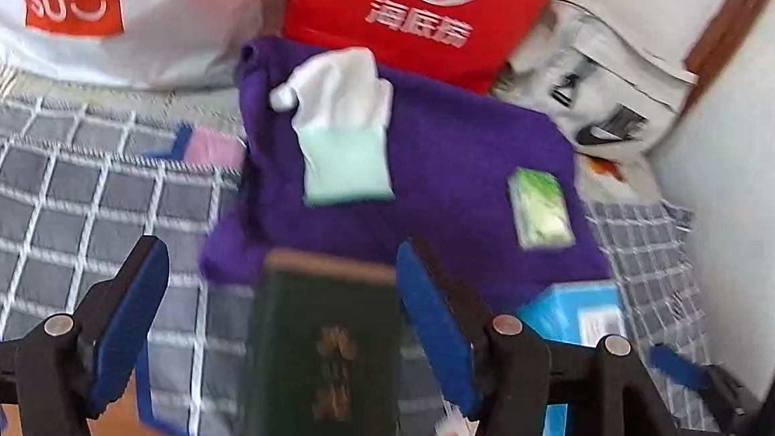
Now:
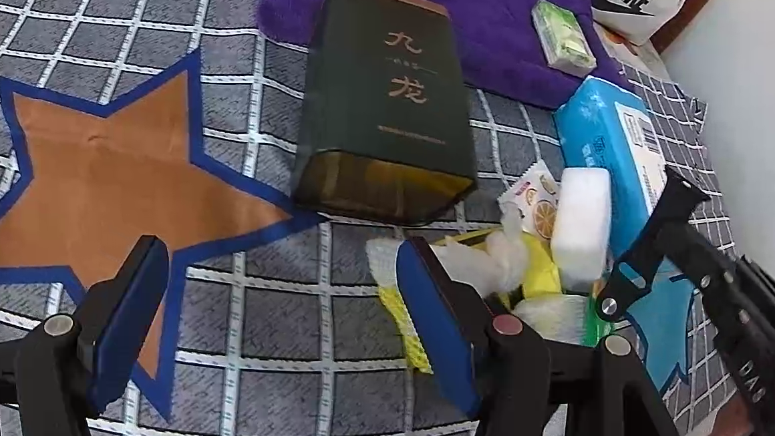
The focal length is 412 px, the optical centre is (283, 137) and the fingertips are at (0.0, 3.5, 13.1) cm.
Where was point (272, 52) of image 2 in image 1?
[216, 301]
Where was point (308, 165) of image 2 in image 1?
out of view
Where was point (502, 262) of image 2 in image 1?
out of view
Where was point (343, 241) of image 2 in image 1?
out of view
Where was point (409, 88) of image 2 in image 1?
[335, 403]
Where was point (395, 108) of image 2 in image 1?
[315, 426]
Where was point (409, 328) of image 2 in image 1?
out of view
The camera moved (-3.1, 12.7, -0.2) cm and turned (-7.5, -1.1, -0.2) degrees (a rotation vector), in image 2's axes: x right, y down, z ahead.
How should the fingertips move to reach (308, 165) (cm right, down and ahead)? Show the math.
Same point in image 1: out of view, so can't triangulate
Depth by eye ≈ 17.5 cm
Right of the camera = (x - centre x) * depth / focal length = (308 - 283) * 17.5 / 412 = 1.1 cm
Down from the camera = (y - centre y) * depth / focal length = (165 - 137) * 17.5 / 412 = 1.2 cm
From the fingertips = (right, down, depth) - fingertips = (1.1, 1.2, 17.5) - (0.0, 3.5, 13.1) = (1.1, -2.3, 4.4) cm
Between the fingers? no
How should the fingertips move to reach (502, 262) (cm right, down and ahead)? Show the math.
Same point in image 1: out of view, so can't triangulate
Depth by eye ≈ 17.0 cm
Right of the camera ≈ 10.4 cm
Down from the camera ≈ 5.9 cm
From the fingertips = (right, down, depth) - fingertips = (10.4, 5.9, 17.0) - (0.0, 3.5, 13.1) = (10.4, 2.4, 3.9) cm
Between the fingers? no
